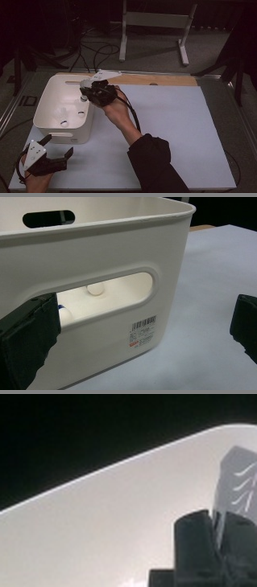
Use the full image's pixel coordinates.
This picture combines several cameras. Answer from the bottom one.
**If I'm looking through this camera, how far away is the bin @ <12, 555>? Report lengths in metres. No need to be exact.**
It's roughly 0.28 m from the lens.

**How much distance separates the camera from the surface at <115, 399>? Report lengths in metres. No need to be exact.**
Looks like 1.31 m.

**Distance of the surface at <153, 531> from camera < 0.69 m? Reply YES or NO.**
YES.

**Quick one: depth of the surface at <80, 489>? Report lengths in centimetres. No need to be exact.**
29 cm or so.

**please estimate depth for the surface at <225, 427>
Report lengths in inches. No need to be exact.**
Its depth is about 12 in.

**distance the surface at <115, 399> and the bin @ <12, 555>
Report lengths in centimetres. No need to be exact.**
The distance is about 108 cm.

